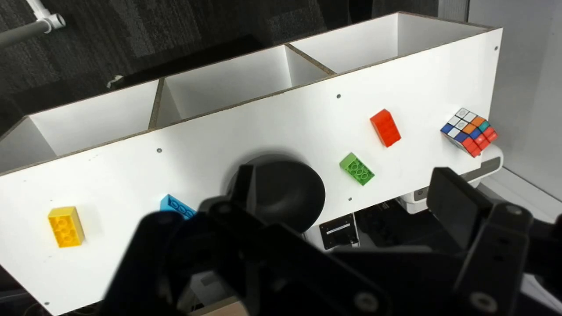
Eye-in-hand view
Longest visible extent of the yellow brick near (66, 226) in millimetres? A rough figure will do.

65 millimeters

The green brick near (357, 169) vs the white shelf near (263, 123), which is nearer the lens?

the white shelf

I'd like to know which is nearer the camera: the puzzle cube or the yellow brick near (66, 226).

the yellow brick

